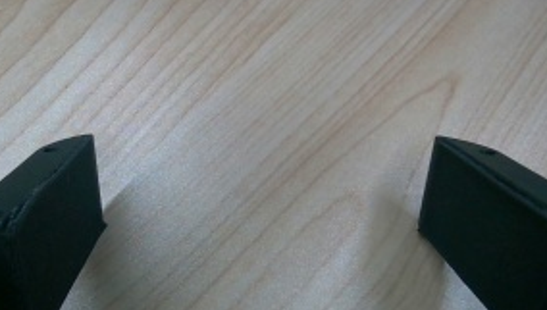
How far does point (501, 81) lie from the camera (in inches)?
5.12

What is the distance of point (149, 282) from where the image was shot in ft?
0.309

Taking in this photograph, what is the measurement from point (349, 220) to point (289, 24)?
0.212 ft

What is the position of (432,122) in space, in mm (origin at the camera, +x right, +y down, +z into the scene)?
(43, -9, 121)

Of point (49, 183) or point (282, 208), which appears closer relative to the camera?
point (49, 183)

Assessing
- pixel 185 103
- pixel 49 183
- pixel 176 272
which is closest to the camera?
pixel 49 183

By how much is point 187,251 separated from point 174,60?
0.188 feet

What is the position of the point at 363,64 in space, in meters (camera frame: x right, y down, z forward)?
(0.026, -0.027, 0.128)

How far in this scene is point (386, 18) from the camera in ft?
0.450

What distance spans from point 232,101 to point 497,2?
0.095 metres

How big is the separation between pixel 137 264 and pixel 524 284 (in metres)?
0.076

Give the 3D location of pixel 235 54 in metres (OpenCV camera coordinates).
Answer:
(-0.012, -0.030, 0.125)

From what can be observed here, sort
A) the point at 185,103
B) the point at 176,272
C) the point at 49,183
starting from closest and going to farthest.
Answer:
the point at 49,183 → the point at 176,272 → the point at 185,103

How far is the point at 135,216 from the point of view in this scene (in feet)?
0.330

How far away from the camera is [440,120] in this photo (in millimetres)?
122

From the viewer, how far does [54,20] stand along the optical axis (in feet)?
0.409

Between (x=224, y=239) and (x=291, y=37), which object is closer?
(x=224, y=239)

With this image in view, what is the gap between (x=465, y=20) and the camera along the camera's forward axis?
140mm

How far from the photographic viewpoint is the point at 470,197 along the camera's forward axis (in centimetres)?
8.1

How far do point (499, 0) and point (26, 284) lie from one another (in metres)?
0.157

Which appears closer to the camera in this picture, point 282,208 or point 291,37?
point 282,208

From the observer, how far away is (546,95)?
5.09 inches

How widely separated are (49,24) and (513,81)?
0.464ft
